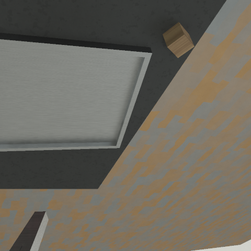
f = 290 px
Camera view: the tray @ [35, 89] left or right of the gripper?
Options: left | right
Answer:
left
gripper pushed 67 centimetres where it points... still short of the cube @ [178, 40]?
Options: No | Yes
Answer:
No
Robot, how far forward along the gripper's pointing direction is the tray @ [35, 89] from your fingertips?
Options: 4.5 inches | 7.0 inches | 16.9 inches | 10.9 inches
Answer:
10.9 inches
